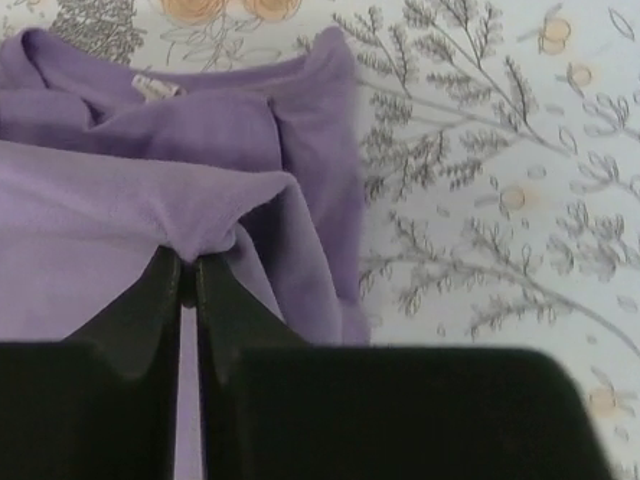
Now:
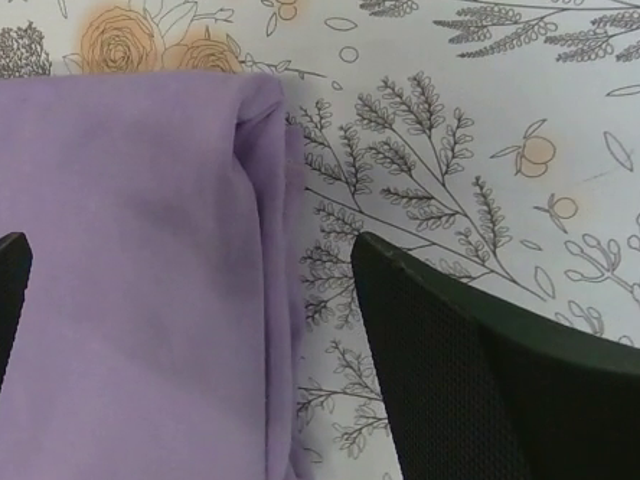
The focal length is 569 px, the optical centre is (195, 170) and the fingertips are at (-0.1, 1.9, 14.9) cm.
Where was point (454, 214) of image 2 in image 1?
[489, 90]
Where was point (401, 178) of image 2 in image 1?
[443, 65]
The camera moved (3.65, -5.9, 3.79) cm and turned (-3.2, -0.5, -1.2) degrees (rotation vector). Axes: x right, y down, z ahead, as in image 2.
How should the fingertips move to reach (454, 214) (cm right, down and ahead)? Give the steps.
Same point in image 1: (489, 90)
Lens distortion: small
Corrected for the turn = (489, 90) rotated by (3.2, 0.5, 1.2) degrees = (500, 63)
Disparity in y = 63 − 214 = -151 px
Pixels from centre = 63 − 170 = -107 px
Depth = (focal length × move down − pixels from centre × move ahead) ÷ disparity = (569 × (-5.9) − (-107) × 3.79) ÷ (-151) = (-3357.1 − (-405.53)) ÷ (-151) = -2951.57 ÷ (-151) = 19.5 cm
Right of the camera = (x − centre x) × depth ÷ focal length = (454 − 195) × 19.5 ÷ 569 = 8.9 cm
Down from the camera = (y − centre y) × depth ÷ focal length = (214 − 170) × 19.5 ÷ 569 = 1.5 cm
Offset = (right, down, depth) − fingertips = (8.9, 1.5, 19.5) − (-0.1, 1.9, 14.9) = (9.0, -0.4, 4.6) cm
Between the fingers? no
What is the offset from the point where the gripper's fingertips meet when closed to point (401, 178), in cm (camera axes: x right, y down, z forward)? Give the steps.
Same point in image 1: (443, 65)
Lens distortion: small
Corrected for the turn = (443, 65) rotated by (3.2, 0.5, 1.2) degrees = (454, 37)
Disparity in y = 37 − 178 = -141 px
Pixels from centre = 37 − 170 = -133 px
Depth = (focal length × move down − pixels from centre × move ahead) ÷ disparity = (569 × (-5.9) − (-133) × 3.79) ÷ (-141) = (-3357.1 − (-504.07)) ÷ (-141) = -2853.03 ÷ (-141) = 20.2 cm
Right of the camera = (x − centre x) × depth ÷ focal length = (401 − 195) × 20.2 ÷ 569 = 7.3 cm
Down from the camera = (y − centre y) × depth ÷ focal length = (178 − 170) × 20.2 ÷ 569 = 0.3 cm
Offset = (right, down, depth) − fingertips = (7.3, 0.3, 20.2) − (-0.1, 1.9, 14.9) = (7.4, -1.6, 5.3) cm
Between the fingers? no
